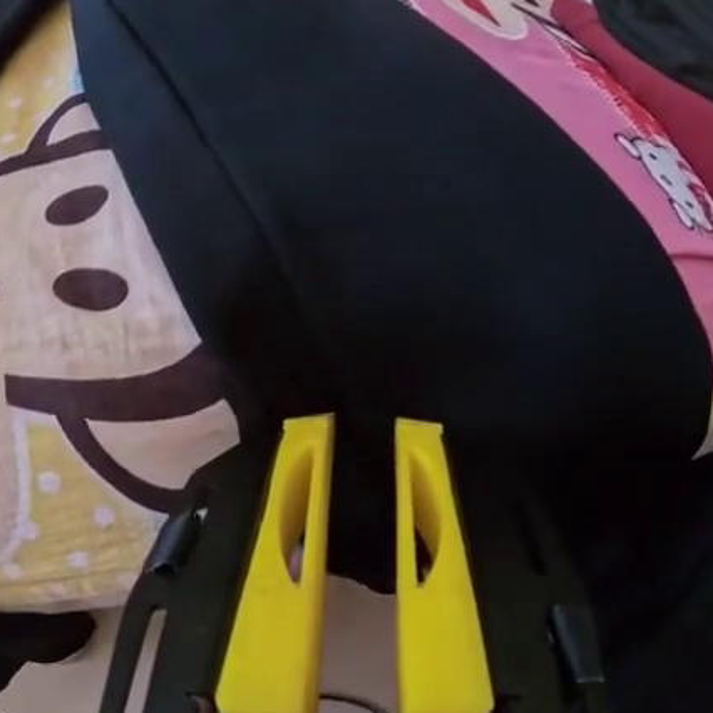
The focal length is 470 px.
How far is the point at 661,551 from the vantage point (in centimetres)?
25.0

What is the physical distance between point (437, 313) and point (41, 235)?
0.15 meters

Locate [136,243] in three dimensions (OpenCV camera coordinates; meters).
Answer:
(-0.079, -0.043, 0.160)

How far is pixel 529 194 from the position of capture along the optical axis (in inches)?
7.69

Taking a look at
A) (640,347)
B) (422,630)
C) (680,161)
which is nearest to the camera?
(422,630)

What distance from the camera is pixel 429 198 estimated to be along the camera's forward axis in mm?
181

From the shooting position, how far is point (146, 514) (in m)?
0.14

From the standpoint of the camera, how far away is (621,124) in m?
0.28

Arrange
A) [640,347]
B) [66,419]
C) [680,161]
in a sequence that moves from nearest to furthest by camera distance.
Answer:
[66,419] → [640,347] → [680,161]

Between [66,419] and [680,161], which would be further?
[680,161]

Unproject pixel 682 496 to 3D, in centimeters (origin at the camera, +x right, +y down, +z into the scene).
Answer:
(21.8, 8.5, 26.0)

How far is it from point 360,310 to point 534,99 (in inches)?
8.19

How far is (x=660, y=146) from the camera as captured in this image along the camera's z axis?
0.28m

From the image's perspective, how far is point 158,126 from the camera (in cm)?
17.6

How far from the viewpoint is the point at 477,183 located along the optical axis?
18.9 cm

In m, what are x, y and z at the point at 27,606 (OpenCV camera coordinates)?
(-0.129, 0.091, 0.138)

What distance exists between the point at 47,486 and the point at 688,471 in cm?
35.7

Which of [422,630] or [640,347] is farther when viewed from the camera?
[640,347]

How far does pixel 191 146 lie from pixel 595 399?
0.627 feet

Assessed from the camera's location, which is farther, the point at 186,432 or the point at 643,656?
the point at 643,656

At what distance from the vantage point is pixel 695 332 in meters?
0.21

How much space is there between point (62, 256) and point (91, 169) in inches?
1.72

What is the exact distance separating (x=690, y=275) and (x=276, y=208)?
8.70 inches
